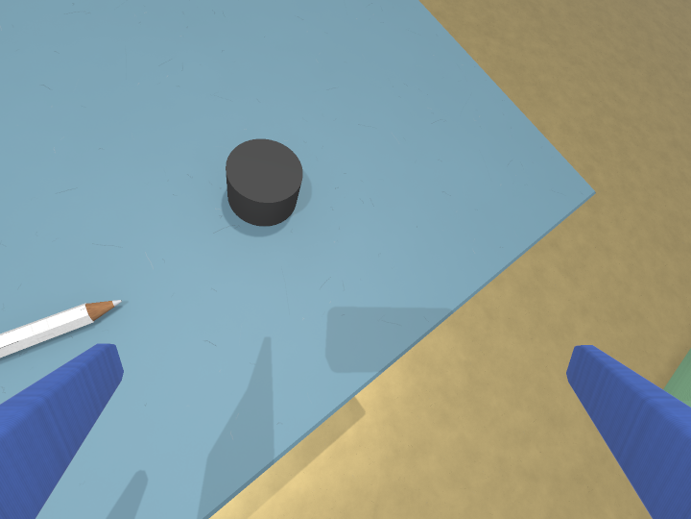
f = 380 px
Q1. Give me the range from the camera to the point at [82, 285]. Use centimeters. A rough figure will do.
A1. 18 cm

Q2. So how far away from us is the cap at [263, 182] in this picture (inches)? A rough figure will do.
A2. 8 in

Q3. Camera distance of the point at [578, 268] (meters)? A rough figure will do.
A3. 1.23 m

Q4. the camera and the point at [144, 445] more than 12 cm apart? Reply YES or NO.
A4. YES

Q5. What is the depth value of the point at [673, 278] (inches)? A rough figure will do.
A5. 52 in

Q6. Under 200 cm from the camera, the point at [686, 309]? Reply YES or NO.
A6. YES

